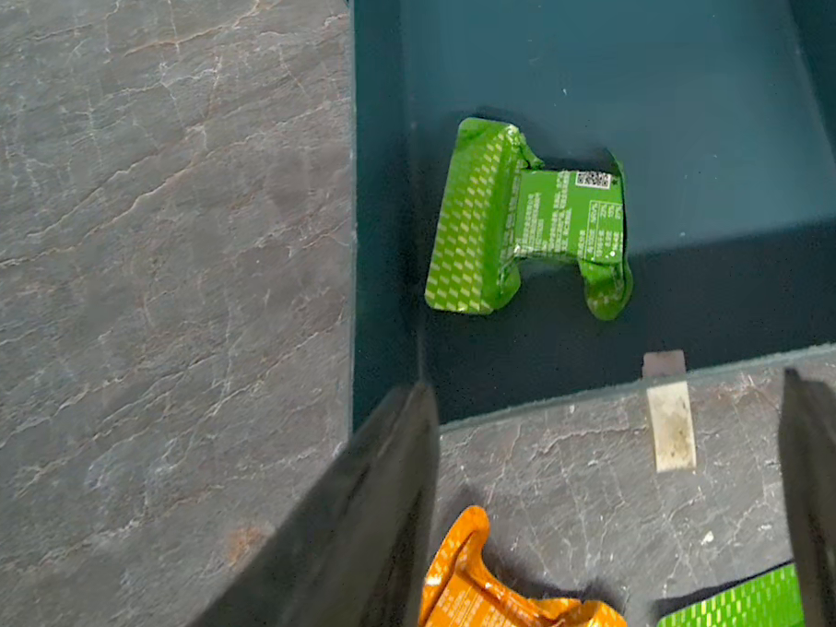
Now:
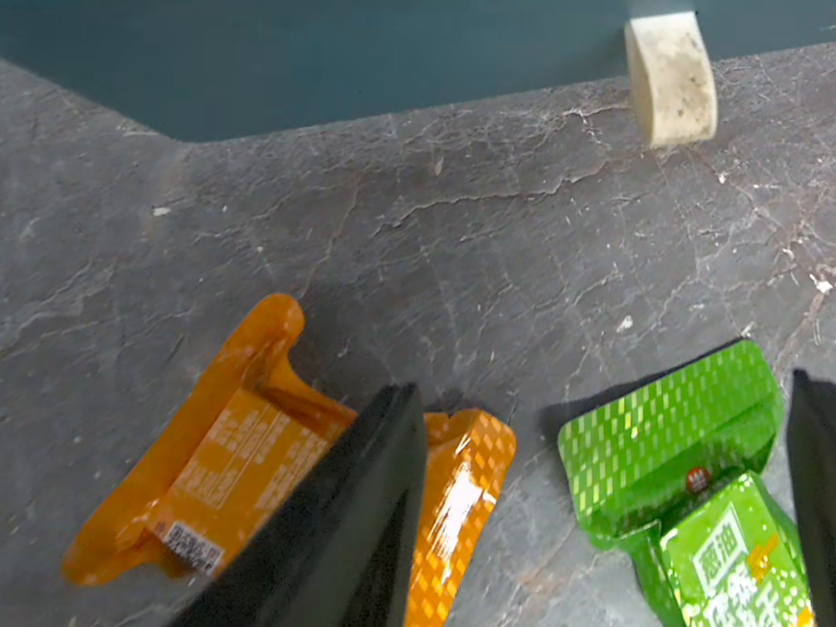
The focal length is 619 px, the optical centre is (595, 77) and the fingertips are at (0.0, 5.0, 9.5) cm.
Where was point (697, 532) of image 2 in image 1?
out of view
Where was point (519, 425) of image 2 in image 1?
[630, 614]
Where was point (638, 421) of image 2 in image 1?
[717, 621]
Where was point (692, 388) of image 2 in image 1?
[760, 597]
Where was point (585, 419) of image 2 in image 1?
[677, 615]
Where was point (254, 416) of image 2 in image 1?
[463, 594]
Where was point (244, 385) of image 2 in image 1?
[457, 571]
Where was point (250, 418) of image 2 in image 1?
[460, 595]
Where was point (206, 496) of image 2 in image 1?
out of view
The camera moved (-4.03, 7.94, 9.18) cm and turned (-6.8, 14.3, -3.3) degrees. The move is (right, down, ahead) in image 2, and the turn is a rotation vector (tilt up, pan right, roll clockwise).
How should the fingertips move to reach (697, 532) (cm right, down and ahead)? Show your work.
In image 1: out of view, so can't triangulate
Depth ≈ 16.2 cm
Right of the camera ≈ 2.7 cm
Down from the camera ≈ 11.2 cm
Offset = (right, down, depth) − fingertips = (2.7, 11.2, 16.2) − (0.0, 5.0, 9.5) = (2.7, 6.2, 6.7) cm
Would closing now pinch that exact spot? no
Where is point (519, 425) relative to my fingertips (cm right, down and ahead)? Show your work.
In image 1: (630, 614)
Lens distortion: small, but non-square pixels can throw off triangulation
Depth ≈ 17.8 cm
Right of the camera ≈ -2.2 cm
Down from the camera ≈ 9.4 cm
Offset = (right, down, depth) − fingertips = (-2.2, 9.4, 17.8) − (0.0, 5.0, 9.5) = (-2.2, 4.4, 8.3) cm
Would closing now pinch that exact spot? no
